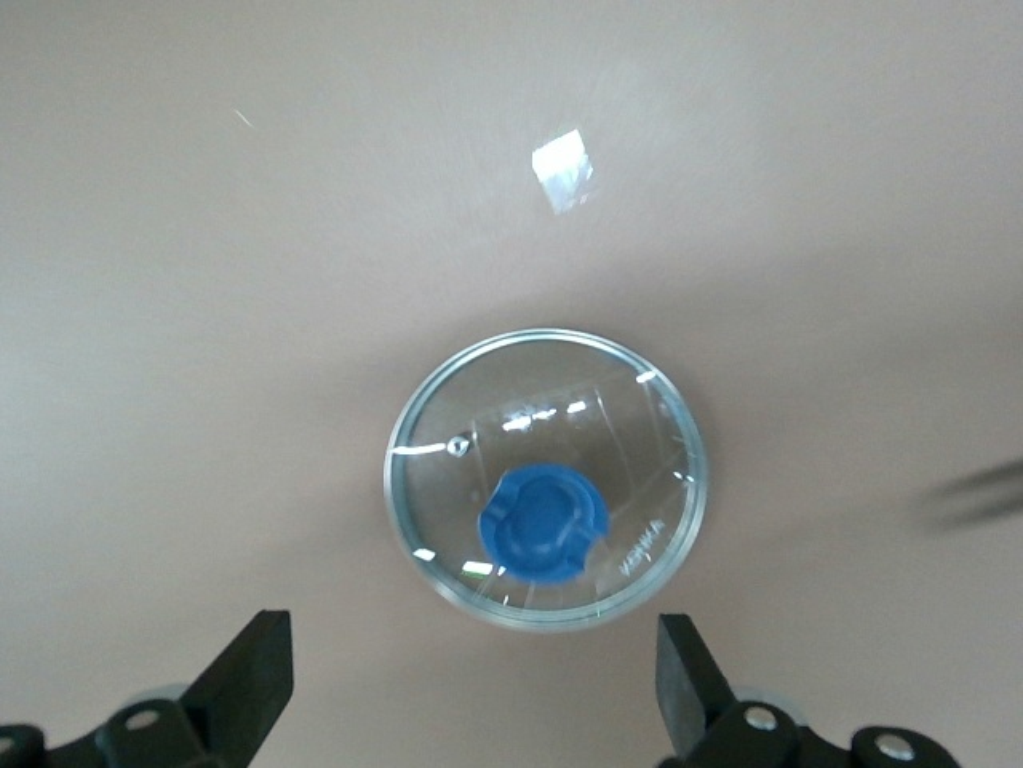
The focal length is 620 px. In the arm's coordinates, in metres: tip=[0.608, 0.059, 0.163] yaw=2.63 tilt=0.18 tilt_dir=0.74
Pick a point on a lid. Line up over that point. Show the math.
Lid: at (547, 477)
Where the gripper would land: (515, 423)
Gap right in the picture: about 0.018 m
Gap up in the picture: about -0.015 m
Picture right, in the arm's axes = (cos(yaw), sin(yaw)) = (cos(2.63), sin(2.63)) = (-0.872, 0.490)
Picture up, in the arm's axes = (-sin(yaw), cos(yaw)) = (-0.490, -0.872)
Move = gap right * picture right + gap up * picture up = 0.018 * (-0.872, 0.490) + (-0.015) * (-0.490, -0.872) = (-0.008, 0.022) m
New position = tip + move = (0.608, 0.059) + (-0.008, 0.022) = (0.600, 0.081) m
Distance to move = sqrt((-0.008)^2 + 0.022^2) = 0.023 m
Lined up to begin with (within 0.02 m)? 0.023 >= 0.02, so no
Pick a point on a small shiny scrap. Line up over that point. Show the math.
Small shiny scrap: at (560, 170)
Where the gripper would land: (515, 423)
Gap right in the picture: about 0.025 m
Gap up in the picture: about 0.130 m
Picture right, in the arm's axes = (cos(yaw), sin(yaw)) = (cos(2.63), sin(2.63)) = (-0.872, 0.490)
Picture up, in the arm's axes = (-sin(yaw), cos(yaw)) = (-0.490, -0.872)
Move = gap right * picture right + gap up * picture up = 0.025 * (-0.872, 0.490) + 0.130 * (-0.490, -0.872) = (-0.086, -0.101) m
New position = tip + move = (0.608, 0.059) + (-0.086, -0.101) = (0.522, -0.042) m
Distance to move = sqrt((-0.086)^2 + (-0.101)^2) = 0.133 m
Lined up to begin with (within 0.02 m)? 0.133 >= 0.02, so no
